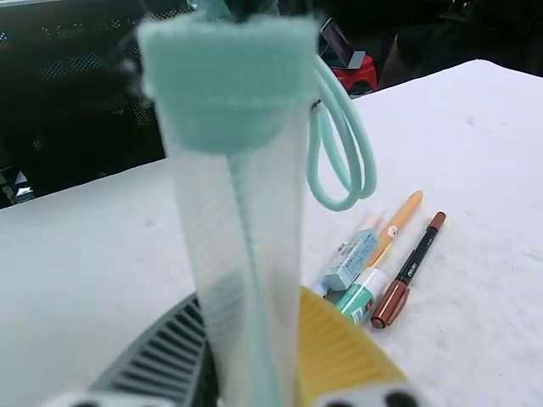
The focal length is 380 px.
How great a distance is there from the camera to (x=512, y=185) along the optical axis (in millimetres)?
360

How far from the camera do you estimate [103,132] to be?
536 millimetres

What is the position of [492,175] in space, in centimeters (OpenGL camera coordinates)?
(21.5, 2.8, -37.4)

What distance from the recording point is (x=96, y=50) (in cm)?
44.5

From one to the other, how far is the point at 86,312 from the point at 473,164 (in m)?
0.38

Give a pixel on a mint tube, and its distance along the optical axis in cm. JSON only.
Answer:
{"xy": [355, 292], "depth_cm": 26.4}

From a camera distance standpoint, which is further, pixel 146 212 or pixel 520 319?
pixel 146 212

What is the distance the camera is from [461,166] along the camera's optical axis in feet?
1.28

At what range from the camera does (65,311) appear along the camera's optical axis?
0.938 ft

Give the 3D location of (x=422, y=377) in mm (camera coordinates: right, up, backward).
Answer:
(89, -102, -227)

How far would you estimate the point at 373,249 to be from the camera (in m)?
0.30

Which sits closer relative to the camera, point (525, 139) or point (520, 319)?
point (520, 319)

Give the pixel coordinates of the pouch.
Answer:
(247,228)

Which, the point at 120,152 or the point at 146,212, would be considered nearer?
the point at 146,212

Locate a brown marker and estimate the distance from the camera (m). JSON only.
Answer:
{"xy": [413, 266], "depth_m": 0.284}

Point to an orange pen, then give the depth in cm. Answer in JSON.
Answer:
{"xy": [399, 223], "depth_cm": 32.8}

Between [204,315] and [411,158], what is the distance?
337mm

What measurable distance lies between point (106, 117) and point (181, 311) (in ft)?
1.53

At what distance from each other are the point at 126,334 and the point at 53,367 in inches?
1.89

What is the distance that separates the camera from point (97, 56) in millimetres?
451

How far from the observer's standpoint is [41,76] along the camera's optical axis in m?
0.45
